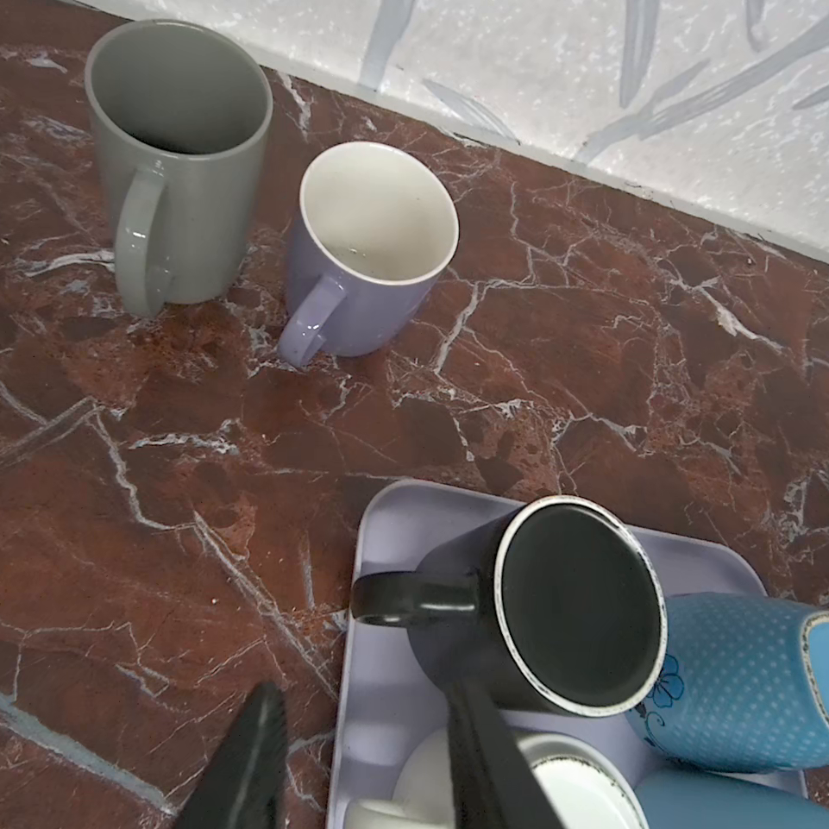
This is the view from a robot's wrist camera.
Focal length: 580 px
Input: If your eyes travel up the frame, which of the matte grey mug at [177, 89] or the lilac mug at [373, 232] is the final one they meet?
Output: the matte grey mug
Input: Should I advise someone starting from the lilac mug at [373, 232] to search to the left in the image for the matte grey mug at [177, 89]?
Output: yes
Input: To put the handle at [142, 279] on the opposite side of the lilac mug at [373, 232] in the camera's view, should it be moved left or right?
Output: right
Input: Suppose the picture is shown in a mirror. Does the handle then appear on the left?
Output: no
